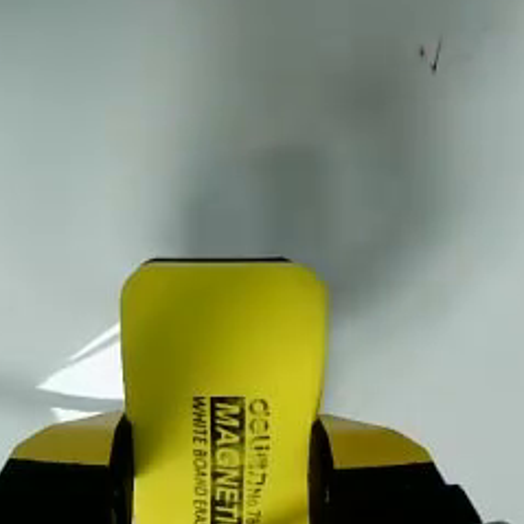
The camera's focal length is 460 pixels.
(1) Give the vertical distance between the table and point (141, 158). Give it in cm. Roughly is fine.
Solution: 0cm
